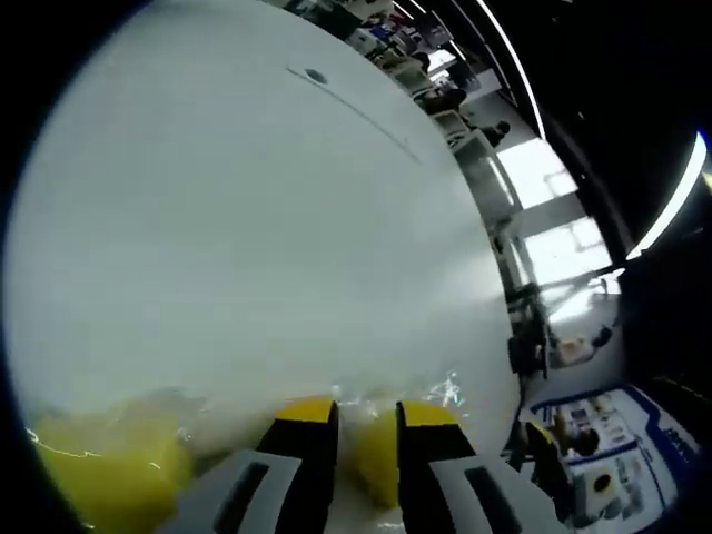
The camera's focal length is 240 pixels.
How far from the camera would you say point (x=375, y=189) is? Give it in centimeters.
roughly 22 centimeters
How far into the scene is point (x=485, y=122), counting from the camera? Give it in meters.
roughly 3.99 meters
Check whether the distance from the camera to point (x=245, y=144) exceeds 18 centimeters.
no
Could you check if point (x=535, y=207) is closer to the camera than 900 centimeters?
yes
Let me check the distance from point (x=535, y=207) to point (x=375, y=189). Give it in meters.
roughly 4.88 meters
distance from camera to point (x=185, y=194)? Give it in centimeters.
roughly 9 centimeters
